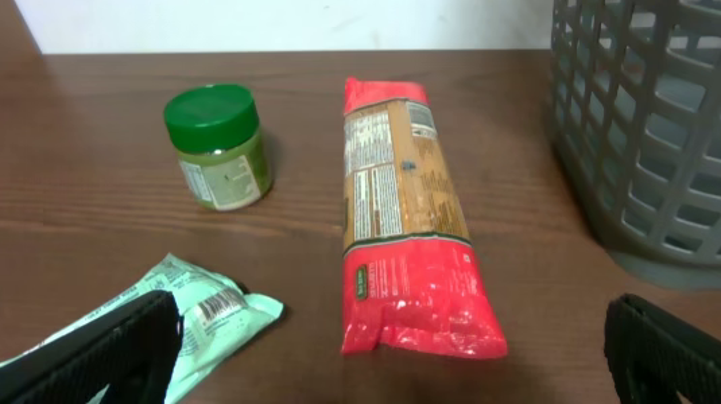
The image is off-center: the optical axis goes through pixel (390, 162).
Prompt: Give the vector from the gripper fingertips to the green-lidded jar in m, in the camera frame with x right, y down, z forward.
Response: (-0.131, -0.068, 0.222)

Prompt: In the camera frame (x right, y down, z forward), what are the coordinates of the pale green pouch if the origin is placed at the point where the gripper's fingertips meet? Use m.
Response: (-0.091, 0.050, 0.145)

